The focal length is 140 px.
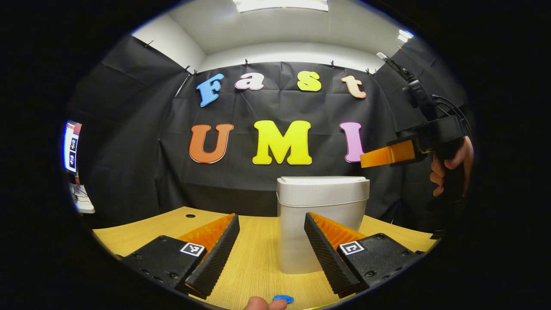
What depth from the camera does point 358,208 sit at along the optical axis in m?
0.202

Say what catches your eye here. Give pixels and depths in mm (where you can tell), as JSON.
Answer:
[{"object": "small blue scrap", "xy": [284, 297]}, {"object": "white desktop bin", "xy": [295, 232], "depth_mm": 204}]

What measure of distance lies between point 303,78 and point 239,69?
524 mm

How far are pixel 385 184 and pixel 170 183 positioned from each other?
1.334m

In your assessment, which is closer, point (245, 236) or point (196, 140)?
point (245, 236)

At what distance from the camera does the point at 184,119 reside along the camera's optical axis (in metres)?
0.754

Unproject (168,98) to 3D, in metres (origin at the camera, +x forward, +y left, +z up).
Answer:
(0.709, 0.787, 0.508)

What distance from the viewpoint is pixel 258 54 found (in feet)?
3.128

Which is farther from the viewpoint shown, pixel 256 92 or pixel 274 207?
pixel 256 92

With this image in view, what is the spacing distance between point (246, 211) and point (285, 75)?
1067 mm

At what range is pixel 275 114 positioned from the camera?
791 millimetres

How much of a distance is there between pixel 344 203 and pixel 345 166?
0.589 metres

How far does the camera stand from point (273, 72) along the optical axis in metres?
0.860

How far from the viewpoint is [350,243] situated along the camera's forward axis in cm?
6.6

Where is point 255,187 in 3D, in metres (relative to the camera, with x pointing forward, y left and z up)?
(0.689, 0.094, -0.168)

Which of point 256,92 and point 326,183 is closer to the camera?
point 326,183

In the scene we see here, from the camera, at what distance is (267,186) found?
69.3 centimetres

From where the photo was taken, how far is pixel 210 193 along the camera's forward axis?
670mm
